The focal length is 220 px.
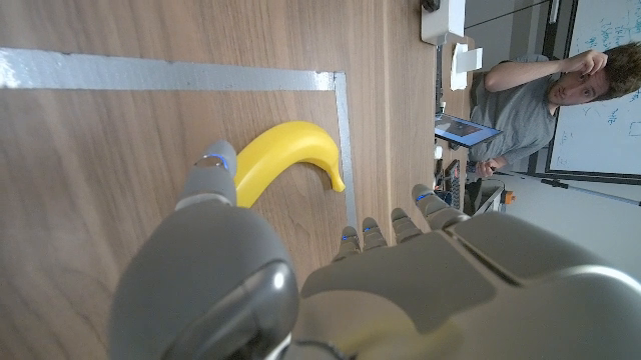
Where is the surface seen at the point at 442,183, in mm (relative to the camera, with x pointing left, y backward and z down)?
(-485, -892, -28)

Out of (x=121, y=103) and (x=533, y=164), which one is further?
(x=533, y=164)

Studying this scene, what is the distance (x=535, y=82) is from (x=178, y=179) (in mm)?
1617

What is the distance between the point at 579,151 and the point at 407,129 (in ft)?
5.64

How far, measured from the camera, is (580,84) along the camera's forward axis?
102.3 centimetres

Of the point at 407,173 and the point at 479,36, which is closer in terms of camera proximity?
the point at 407,173

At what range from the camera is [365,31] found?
0.29 meters

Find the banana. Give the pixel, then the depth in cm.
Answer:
[282, 155], 19.3 cm

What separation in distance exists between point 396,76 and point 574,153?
176.9cm

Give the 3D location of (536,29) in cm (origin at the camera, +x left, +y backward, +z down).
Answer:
(-142.0, -146.7, -98.3)

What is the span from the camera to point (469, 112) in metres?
1.07

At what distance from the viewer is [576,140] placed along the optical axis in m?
1.35

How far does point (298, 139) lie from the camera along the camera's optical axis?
0.20m

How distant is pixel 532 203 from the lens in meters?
1.80

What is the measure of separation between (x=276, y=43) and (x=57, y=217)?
202 millimetres

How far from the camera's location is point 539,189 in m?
1.75

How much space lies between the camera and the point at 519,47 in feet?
5.12
